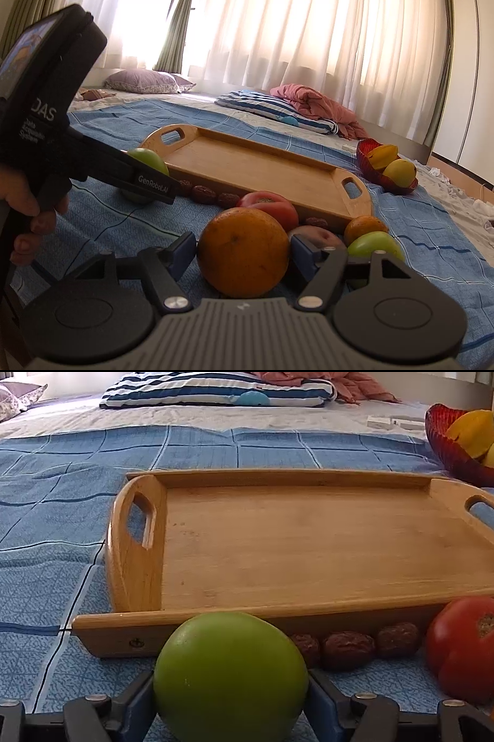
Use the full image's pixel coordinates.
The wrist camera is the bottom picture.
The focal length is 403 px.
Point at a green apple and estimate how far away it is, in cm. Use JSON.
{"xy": [228, 685], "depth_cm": 12.1}
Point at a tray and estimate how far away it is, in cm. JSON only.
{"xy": [316, 543], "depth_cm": 30.6}
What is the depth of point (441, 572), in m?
0.277
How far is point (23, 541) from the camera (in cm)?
31.3
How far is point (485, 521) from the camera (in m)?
0.354
